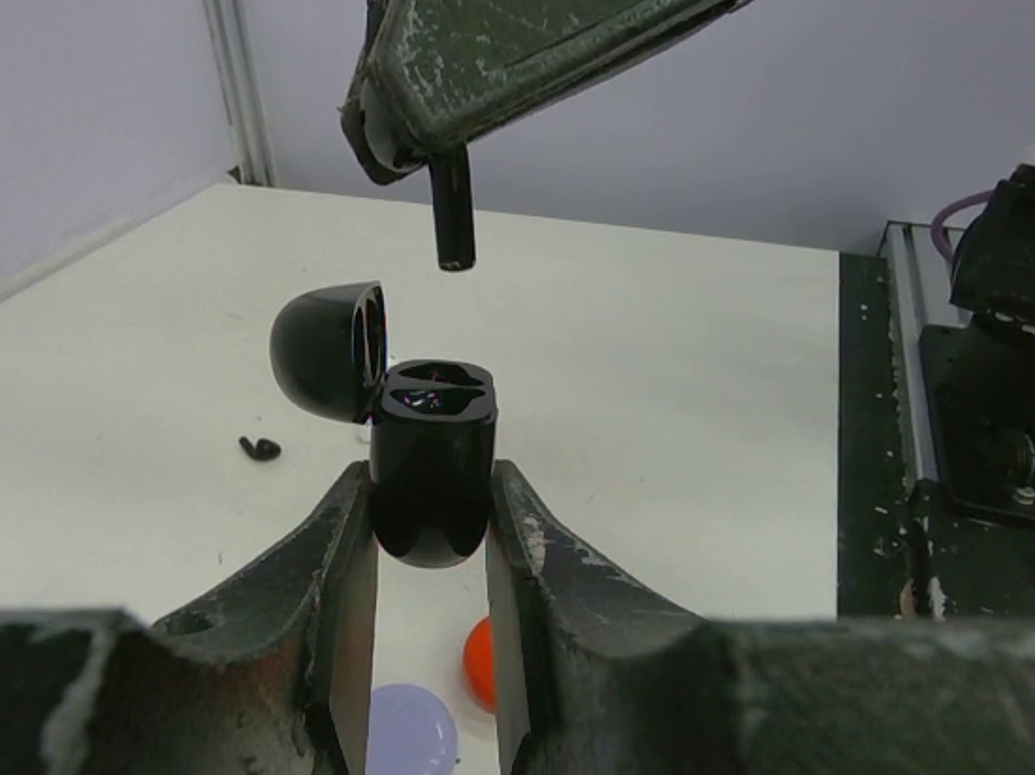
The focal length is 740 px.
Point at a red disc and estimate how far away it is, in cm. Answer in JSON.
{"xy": [475, 661], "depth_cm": 31.9}
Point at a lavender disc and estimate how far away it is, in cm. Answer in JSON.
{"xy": [405, 743], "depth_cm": 29.1}
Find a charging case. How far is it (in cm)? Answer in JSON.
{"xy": [433, 424], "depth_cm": 11.4}
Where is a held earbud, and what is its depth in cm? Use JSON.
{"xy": [452, 213], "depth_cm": 10.9}
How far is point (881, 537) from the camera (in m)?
0.399
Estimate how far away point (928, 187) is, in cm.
66.9
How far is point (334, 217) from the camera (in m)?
0.793
